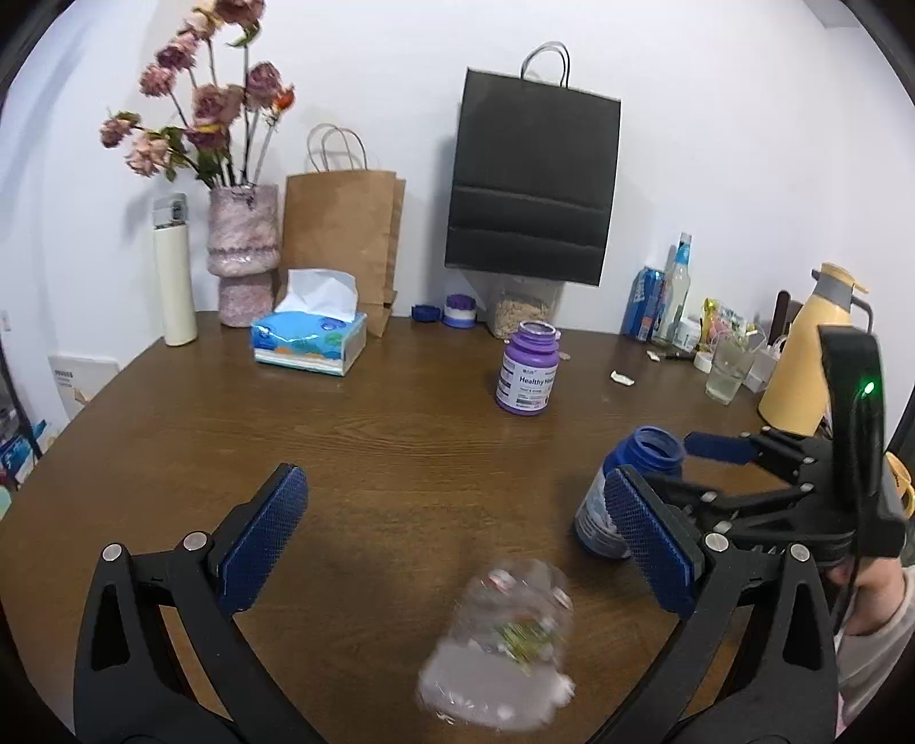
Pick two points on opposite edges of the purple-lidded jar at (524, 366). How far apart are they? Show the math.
Actual size ~ 6.1 cm
Edge pixels: (503, 361), (554, 374)
Size in the image = sqrt((554 - 503)**2 + (374 - 361)**2) = 53 px
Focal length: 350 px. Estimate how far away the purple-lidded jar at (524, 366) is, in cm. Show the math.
Depth = focal length * actual size / size in the image = 350 * 6.1 / 53 = 40.3 cm
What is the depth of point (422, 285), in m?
0.654
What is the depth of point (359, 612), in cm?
17.7
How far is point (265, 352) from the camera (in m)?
0.420
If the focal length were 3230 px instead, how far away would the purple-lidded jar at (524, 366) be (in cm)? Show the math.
Depth = focal length * actual size / size in the image = 3230 * 6.1 / 53 = 371.8 cm
